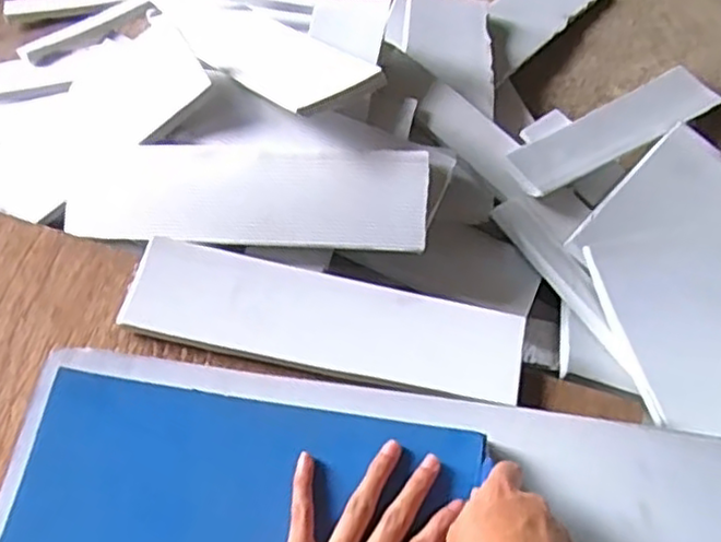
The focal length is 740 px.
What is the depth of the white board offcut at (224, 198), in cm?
57.8
